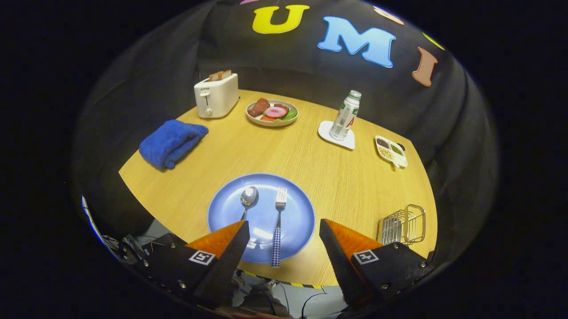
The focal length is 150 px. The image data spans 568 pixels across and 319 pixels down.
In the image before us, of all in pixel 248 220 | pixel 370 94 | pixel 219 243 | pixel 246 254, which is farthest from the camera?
pixel 370 94

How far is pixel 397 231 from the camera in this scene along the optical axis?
22.7cm

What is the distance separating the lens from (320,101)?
0.671 metres

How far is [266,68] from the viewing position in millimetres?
595

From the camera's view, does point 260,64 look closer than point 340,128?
No

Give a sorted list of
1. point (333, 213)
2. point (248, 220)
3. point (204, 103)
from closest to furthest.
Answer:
point (248, 220), point (333, 213), point (204, 103)

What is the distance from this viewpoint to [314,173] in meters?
0.361

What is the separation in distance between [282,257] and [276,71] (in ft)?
2.729

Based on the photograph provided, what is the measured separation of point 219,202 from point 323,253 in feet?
0.747

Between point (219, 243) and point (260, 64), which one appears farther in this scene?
point (260, 64)

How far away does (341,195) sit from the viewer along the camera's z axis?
32.5 centimetres

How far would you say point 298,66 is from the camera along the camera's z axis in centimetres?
54.4

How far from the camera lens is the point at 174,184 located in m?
0.272

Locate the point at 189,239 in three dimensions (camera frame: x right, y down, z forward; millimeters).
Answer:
(-185, 160, 193)

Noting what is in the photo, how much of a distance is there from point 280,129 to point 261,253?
0.421 metres

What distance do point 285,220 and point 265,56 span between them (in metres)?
0.813

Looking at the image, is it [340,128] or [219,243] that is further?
[340,128]

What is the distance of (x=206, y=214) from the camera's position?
0.242 m

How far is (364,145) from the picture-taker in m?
0.493

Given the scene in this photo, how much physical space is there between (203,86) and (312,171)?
1.593 feet

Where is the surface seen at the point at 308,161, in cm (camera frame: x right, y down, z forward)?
(5.6, -1.0, 38.9)

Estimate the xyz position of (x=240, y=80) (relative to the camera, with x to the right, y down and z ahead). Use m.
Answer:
(-0.279, -0.580, 0.694)

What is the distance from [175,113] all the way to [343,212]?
1.166 metres
